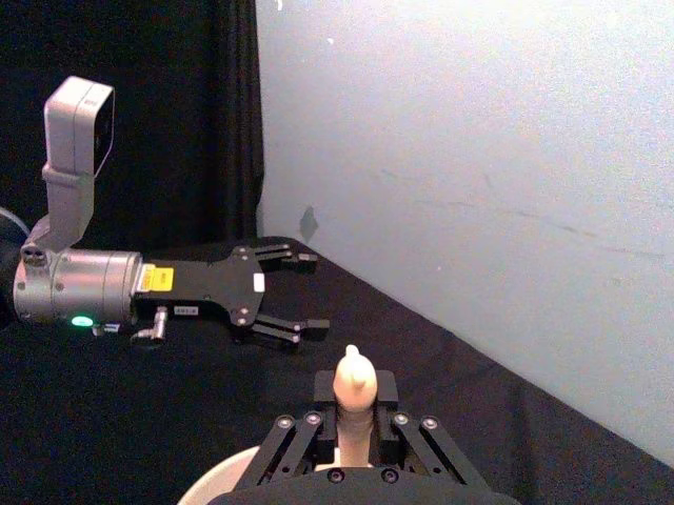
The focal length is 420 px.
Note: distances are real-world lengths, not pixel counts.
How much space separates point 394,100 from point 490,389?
1.277 ft

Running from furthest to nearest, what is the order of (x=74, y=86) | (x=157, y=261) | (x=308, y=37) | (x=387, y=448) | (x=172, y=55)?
(x=172, y=55)
(x=308, y=37)
(x=157, y=261)
(x=74, y=86)
(x=387, y=448)

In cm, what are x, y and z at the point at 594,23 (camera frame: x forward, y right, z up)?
(35.8, 22.6, 20.0)

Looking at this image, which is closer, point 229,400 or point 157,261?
point 157,261

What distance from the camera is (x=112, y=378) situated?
16.47 inches

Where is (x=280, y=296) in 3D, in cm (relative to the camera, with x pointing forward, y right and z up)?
(62.1, -8.1, -6.5)

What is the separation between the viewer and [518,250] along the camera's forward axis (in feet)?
1.483

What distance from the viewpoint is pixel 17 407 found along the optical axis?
0.371 metres

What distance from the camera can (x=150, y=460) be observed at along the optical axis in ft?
1.078

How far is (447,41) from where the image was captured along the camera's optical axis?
1.589ft

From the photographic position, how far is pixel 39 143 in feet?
2.378

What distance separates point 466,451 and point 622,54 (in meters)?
0.363

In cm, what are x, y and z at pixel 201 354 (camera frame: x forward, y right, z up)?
(46.7, -15.0, -11.5)

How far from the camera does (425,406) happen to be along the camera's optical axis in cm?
40.9

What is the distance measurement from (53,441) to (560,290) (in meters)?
0.484

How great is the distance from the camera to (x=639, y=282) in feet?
1.182

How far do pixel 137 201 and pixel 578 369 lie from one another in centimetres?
80.6

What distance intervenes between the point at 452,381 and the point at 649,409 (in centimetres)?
17.4

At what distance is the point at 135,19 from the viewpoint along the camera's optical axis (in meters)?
0.749

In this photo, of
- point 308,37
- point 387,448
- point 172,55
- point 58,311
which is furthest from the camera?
point 172,55

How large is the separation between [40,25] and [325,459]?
856 mm

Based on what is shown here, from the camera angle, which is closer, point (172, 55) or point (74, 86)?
point (74, 86)

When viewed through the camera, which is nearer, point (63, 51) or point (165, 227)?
point (63, 51)
